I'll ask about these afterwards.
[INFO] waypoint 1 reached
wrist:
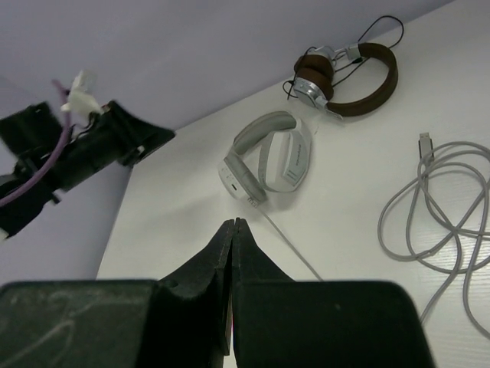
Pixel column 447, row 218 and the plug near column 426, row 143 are 0.12 metres apart.
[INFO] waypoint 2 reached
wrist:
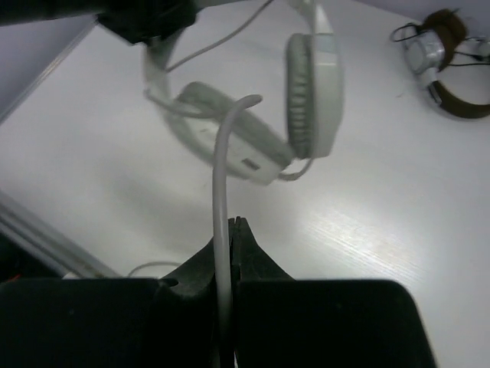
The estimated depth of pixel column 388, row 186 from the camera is 0.48 metres.
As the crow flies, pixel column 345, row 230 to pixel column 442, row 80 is 0.34 metres.
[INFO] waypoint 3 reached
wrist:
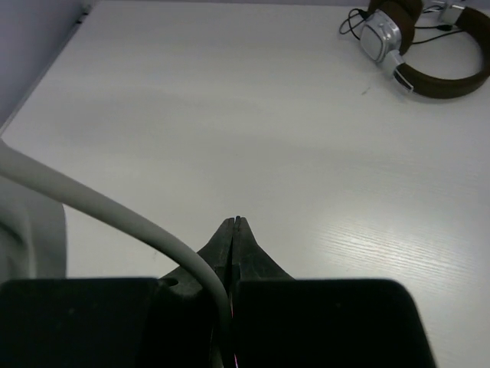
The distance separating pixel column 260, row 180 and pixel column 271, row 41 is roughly 0.28 metres.
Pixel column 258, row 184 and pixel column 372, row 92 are 0.22 metres apart.
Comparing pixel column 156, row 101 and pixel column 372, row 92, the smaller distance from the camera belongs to pixel column 372, row 92.
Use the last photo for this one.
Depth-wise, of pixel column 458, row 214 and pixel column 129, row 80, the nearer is pixel column 458, row 214.
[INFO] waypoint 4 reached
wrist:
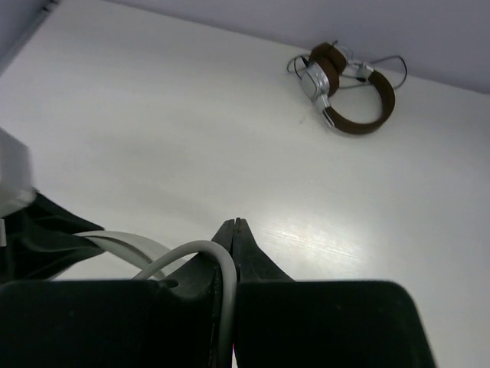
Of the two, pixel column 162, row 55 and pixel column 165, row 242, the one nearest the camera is pixel column 165, row 242.
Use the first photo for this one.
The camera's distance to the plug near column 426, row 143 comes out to 0.44 metres.
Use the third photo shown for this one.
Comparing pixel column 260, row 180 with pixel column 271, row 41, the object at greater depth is pixel column 271, row 41.
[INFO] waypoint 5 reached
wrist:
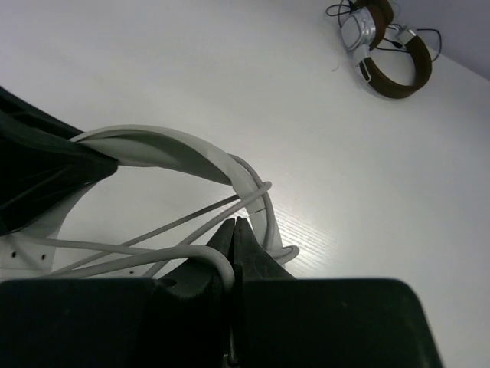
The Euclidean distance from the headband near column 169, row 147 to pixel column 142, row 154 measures 0.02 metres.
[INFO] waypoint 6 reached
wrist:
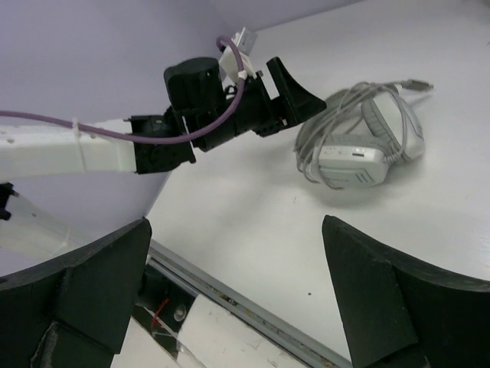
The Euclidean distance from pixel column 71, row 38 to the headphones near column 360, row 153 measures 0.69 metres.
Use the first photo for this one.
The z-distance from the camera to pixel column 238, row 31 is 0.63 metres.
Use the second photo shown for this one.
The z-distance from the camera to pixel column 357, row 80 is 0.56 metres.
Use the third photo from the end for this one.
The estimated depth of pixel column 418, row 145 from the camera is 0.57 metres.
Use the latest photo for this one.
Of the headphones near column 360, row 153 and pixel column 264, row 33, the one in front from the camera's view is the headphones near column 360, row 153.
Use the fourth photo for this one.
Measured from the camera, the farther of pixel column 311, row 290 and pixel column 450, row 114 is pixel column 450, row 114.
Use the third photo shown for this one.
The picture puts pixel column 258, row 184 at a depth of 0.42 metres.
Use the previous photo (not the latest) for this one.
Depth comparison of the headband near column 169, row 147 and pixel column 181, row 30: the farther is pixel column 181, row 30.
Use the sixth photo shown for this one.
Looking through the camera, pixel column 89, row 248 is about 0.11 metres away.
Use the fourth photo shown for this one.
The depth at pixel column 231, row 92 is 0.62 metres.
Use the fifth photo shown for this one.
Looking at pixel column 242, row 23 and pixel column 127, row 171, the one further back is pixel column 242, row 23.
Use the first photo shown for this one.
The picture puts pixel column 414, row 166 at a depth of 0.44 metres.
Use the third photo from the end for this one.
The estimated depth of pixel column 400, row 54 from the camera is 0.62 metres.
